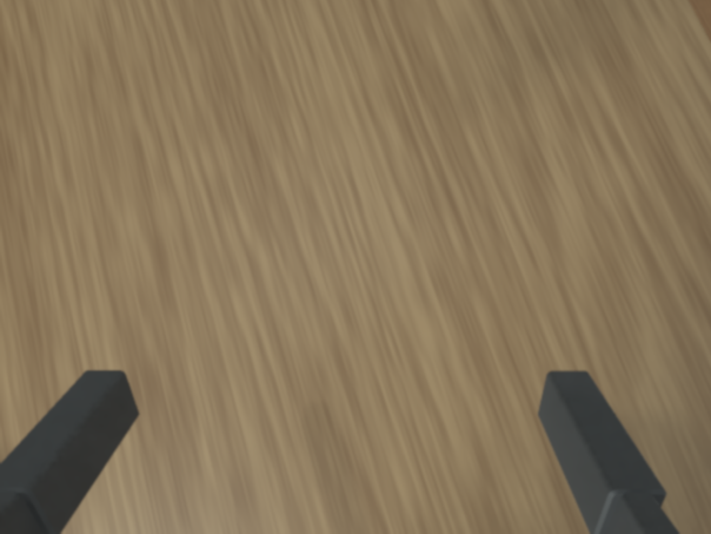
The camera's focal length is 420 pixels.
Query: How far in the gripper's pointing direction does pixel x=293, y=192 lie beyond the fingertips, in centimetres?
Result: roughly 12.5 centimetres
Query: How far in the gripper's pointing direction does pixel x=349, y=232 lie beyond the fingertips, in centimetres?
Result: roughly 11.2 centimetres
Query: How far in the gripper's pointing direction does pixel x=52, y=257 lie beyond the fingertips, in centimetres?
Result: roughly 11.4 centimetres
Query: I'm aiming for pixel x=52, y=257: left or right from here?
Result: left
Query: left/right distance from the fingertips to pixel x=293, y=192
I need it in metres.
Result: 0.033 metres to the left
